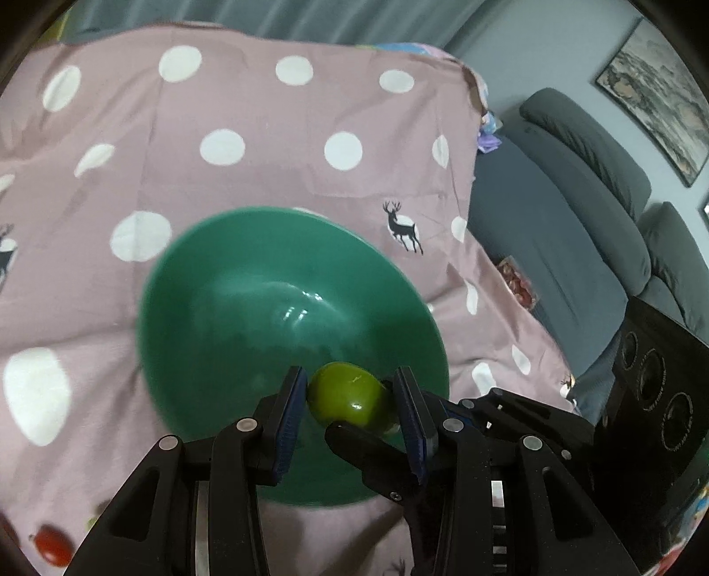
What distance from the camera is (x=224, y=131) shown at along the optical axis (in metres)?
0.318

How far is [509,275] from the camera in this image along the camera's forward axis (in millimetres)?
514

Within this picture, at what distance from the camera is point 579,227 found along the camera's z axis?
0.532 metres

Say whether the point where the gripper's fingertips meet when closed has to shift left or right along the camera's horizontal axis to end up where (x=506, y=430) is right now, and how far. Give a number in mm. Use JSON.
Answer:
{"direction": "right", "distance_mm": 78}

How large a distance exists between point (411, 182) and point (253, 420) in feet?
1.574

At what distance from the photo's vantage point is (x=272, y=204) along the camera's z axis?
326 millimetres

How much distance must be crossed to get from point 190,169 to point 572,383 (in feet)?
2.691

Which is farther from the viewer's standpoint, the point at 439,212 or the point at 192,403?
the point at 439,212

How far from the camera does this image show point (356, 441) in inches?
3.67

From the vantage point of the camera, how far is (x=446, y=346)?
0.347 meters

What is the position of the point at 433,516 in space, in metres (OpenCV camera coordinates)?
(0.026, 0.067, 0.064)

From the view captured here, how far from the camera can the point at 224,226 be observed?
0.171 m

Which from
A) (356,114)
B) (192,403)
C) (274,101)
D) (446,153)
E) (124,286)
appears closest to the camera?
(192,403)

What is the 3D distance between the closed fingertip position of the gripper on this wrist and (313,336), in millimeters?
117

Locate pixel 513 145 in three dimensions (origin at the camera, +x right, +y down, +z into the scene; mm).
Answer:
(487, -475, 618)

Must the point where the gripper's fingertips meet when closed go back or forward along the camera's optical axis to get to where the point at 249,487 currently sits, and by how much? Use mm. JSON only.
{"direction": "back", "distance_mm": 76}

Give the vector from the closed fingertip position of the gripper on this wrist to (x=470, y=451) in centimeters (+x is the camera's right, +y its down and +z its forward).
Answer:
(3.4, 0.8, -6.6)

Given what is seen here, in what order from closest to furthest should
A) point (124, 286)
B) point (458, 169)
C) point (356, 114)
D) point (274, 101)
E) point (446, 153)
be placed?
point (124, 286)
point (274, 101)
point (356, 114)
point (446, 153)
point (458, 169)

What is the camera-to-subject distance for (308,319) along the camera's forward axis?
0.248 m

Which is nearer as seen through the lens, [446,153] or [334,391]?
[334,391]

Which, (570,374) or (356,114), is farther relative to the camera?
(570,374)

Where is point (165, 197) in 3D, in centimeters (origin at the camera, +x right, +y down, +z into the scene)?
(-21.2, -12.0, 24.2)

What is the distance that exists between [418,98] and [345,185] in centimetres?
23.7

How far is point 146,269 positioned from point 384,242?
328 mm

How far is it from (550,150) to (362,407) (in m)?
0.928

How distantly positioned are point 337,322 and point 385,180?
12.28 inches

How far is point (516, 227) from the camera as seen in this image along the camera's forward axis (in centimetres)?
54.9
